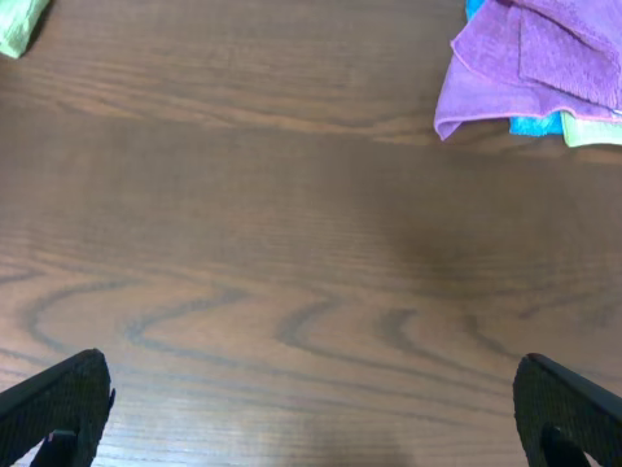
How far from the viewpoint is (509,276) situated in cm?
41.0

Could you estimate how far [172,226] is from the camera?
414mm

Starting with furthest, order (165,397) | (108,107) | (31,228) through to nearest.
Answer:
1. (108,107)
2. (31,228)
3. (165,397)

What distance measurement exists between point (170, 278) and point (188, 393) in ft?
0.347

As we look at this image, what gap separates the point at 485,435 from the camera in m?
0.360

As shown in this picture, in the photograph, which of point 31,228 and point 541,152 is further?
point 541,152

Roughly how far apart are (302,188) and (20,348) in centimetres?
29.8

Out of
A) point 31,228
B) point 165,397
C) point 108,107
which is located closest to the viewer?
point 165,397

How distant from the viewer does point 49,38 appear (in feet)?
1.598

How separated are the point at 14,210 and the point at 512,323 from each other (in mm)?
496

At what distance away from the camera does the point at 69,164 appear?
433mm

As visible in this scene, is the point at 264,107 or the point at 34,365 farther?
the point at 264,107

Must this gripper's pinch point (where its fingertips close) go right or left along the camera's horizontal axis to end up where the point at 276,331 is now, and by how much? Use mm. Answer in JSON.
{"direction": "left", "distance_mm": 30}

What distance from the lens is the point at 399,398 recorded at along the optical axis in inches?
14.49

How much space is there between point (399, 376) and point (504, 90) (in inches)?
12.80

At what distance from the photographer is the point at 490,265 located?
41.4 cm

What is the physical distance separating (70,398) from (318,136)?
0.403 metres

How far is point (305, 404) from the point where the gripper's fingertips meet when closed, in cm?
29.1

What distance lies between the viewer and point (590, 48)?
433 millimetres

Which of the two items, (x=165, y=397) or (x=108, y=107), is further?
(x=108, y=107)

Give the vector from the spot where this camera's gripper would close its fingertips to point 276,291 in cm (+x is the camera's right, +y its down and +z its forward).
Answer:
(-3.1, 2.0, 30.2)

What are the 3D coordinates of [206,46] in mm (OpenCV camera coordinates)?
(-123, -221, 492)

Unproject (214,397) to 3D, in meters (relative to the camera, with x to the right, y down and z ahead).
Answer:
(-0.083, 0.142, 0.362)

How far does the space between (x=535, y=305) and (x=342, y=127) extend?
264 mm

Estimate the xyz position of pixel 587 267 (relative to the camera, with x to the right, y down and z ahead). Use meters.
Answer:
(0.275, 0.034, 0.417)

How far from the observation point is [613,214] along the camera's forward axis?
43.8 cm

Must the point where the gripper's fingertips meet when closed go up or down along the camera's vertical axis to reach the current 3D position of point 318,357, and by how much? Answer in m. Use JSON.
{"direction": "down", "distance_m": 0.076}
